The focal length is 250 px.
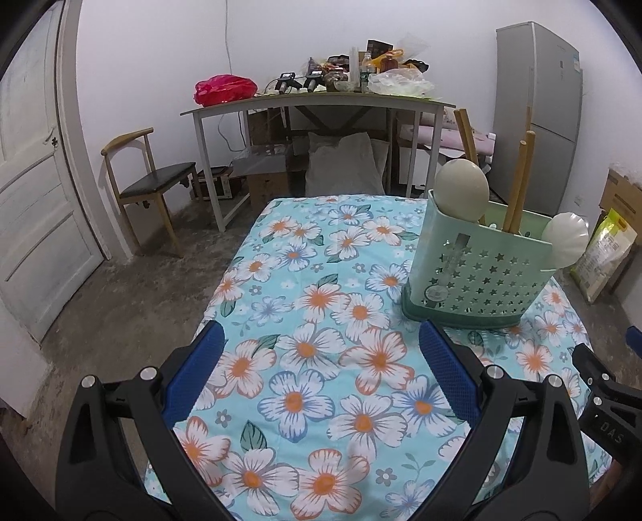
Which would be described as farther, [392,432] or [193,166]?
[193,166]

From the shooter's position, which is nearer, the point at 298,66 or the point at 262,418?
the point at 262,418

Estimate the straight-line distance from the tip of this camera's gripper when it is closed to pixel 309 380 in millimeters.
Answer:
121

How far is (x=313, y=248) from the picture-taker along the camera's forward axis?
14.92 inches

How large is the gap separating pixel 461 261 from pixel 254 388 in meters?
0.231

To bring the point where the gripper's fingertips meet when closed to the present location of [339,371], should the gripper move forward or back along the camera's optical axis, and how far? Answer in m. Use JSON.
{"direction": "forward", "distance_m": 0.093}

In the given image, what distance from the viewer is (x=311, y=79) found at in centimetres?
112.3

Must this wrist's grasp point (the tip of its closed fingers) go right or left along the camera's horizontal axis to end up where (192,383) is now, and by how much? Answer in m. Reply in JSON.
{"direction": "left", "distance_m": 0.048}

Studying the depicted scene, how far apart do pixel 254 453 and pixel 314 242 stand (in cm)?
30.7

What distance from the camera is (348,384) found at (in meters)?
0.213

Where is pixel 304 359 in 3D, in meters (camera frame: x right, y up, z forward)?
(-0.018, -0.103, 0.227)

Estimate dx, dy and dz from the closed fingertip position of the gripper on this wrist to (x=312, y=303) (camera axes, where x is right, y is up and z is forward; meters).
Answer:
(-0.011, -0.023, 0.158)

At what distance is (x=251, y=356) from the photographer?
0.747ft

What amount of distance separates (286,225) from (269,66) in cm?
213.9

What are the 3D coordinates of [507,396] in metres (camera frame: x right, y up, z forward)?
(0.056, -0.043, 0.050)

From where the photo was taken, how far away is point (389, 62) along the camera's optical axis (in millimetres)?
1041

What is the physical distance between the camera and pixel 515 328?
9.67 inches

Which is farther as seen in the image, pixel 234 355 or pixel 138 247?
pixel 138 247

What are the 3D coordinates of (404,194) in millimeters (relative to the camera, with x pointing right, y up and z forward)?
(590, 441, 1680)

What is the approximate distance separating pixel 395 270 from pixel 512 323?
0.189 metres

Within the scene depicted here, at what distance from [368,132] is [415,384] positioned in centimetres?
176.7

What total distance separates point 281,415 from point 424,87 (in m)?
1.120

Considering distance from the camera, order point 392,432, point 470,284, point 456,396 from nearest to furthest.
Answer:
point 456,396
point 392,432
point 470,284

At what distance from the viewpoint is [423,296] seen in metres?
0.255

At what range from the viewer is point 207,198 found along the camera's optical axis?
5.699 feet

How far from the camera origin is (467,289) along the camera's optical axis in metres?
0.228

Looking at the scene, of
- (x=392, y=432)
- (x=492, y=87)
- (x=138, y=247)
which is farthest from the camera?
(x=492, y=87)
